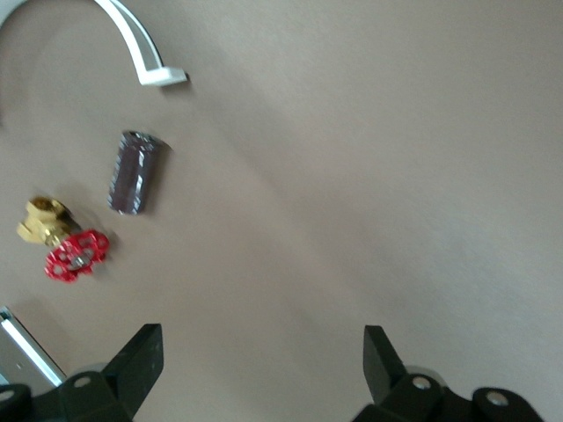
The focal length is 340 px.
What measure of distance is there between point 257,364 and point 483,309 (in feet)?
0.676

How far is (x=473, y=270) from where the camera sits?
274mm

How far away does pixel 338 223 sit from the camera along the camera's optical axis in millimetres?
278

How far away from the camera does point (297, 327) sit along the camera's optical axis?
30.7 cm

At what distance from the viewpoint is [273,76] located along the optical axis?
25.5 cm

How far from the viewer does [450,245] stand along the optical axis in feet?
0.892

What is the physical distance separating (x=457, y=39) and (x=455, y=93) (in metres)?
0.036

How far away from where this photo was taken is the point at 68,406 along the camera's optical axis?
3.66 inches

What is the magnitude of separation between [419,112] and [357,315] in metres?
0.173

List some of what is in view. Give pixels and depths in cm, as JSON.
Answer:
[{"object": "dark cylindrical capacitor", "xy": [135, 171], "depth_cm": 26.2}]

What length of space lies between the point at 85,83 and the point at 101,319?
0.218 m

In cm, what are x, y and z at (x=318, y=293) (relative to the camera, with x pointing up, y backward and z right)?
(-6.8, -29.6, 3.0)

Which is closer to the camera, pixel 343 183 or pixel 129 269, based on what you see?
pixel 343 183

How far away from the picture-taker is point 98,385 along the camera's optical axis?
0.103 meters

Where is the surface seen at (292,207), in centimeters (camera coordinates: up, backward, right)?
(0.6, -27.9, 0.7)

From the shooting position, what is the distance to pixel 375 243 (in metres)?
0.279

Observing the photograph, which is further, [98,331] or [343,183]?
[98,331]

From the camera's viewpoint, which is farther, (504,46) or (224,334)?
(224,334)
